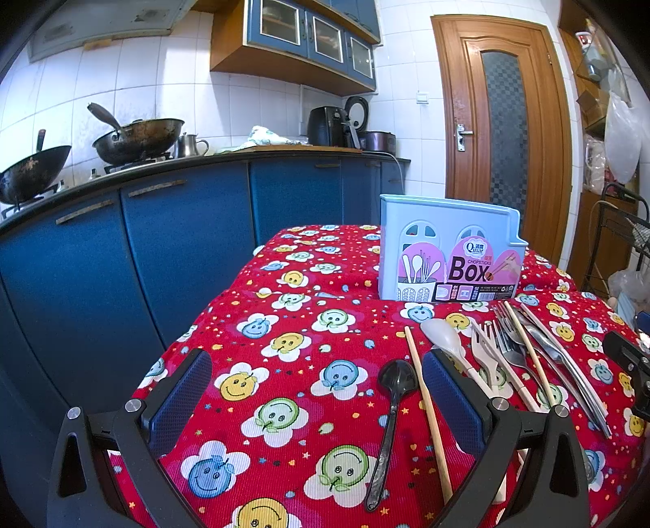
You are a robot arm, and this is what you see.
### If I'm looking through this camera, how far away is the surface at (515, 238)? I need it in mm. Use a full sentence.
The camera sees the surface at (515, 238) at a depth of 249 mm.

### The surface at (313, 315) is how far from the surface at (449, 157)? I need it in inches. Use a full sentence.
In the real scene, the surface at (449, 157) and the surface at (313, 315) are separated by 60.7 in, point to point.

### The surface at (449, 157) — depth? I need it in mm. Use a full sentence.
The z-distance from the camera to the surface at (449, 157) is 1285 mm.

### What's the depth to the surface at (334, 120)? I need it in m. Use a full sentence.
Looking through the camera, the surface at (334, 120) is about 1.150 m away.

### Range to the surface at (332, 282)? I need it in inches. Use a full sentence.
The distance between the lens and the surface at (332, 282) is 12.7 in.

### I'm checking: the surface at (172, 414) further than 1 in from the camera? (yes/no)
yes

